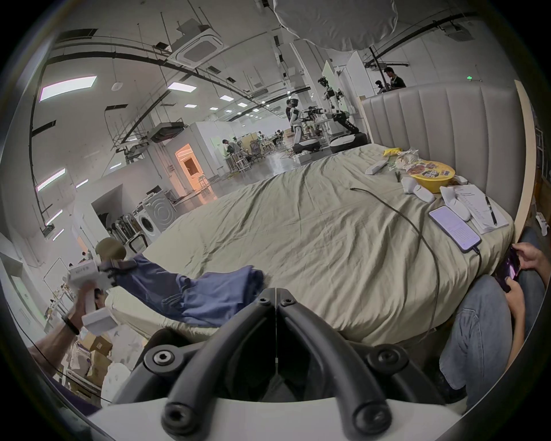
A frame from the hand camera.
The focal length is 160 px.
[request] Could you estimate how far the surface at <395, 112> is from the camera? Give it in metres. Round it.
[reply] 0.57
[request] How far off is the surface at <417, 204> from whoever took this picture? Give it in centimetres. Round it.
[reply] 36
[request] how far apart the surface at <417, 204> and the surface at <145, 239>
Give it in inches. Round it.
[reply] 88
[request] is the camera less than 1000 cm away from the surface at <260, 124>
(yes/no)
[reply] Yes.
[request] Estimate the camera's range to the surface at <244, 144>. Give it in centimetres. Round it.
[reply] 633
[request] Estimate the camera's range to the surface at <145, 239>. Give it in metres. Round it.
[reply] 1.48
